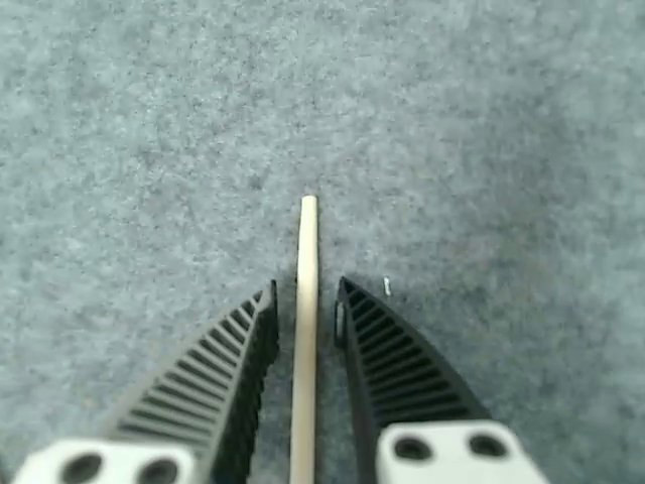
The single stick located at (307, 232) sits 13 cm from the camera.
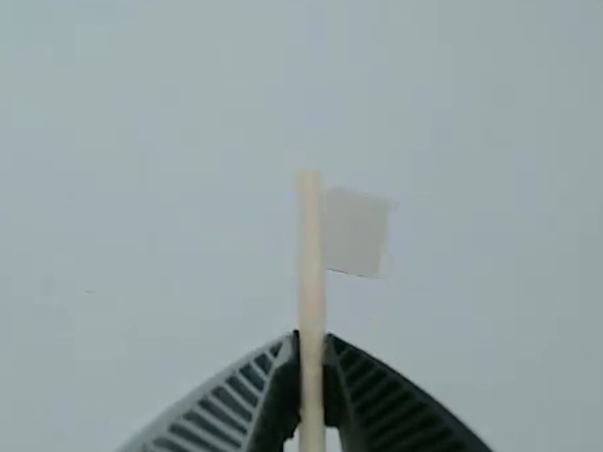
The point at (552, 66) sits 41 cm from the camera.
